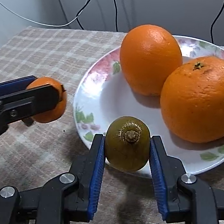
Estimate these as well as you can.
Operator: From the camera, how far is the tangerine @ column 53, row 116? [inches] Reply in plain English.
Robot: The distance from the camera to the tangerine @ column 53, row 116 is 5.9 in.
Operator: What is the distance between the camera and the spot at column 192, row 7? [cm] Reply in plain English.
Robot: The spot at column 192, row 7 has a depth from the camera of 36.2 cm.
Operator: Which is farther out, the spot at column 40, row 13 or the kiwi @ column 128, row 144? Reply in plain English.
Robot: Measured from the camera, the farther of the spot at column 40, row 13 and the kiwi @ column 128, row 144 is the spot at column 40, row 13.
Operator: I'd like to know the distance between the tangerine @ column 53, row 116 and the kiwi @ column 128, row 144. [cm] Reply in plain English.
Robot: The tangerine @ column 53, row 116 and the kiwi @ column 128, row 144 are 6.9 cm apart.
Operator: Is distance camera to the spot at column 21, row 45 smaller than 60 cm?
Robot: yes
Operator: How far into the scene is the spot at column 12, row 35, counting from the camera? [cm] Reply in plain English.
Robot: The spot at column 12, row 35 is at a depth of 47.1 cm.
